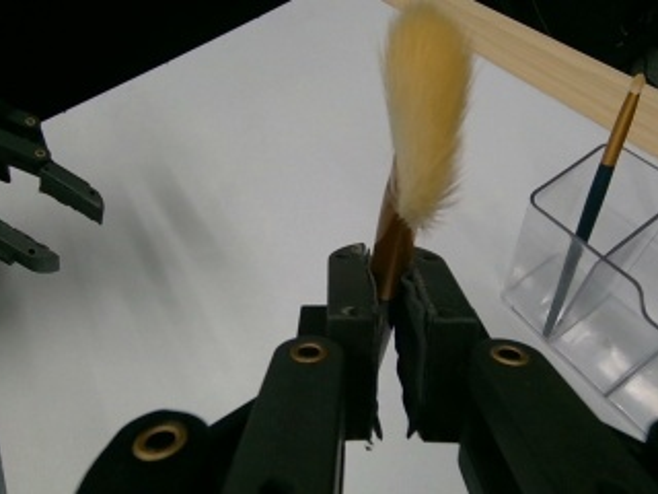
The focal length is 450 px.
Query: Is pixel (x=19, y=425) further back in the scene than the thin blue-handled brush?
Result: Yes
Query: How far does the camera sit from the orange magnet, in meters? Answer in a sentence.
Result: I can't tell, because I don't see any orange magnet.
